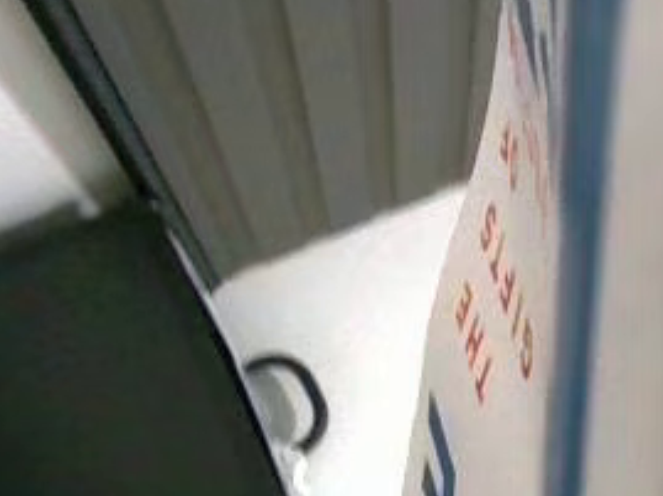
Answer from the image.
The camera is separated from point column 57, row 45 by 96.7cm.
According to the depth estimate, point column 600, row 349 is 4.3cm from the camera.
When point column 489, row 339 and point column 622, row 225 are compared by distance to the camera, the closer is point column 622, row 225.
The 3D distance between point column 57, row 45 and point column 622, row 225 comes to 97.6cm.
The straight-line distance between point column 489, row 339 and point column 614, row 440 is 8.1cm.
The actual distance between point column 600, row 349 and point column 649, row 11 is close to 1.5cm.
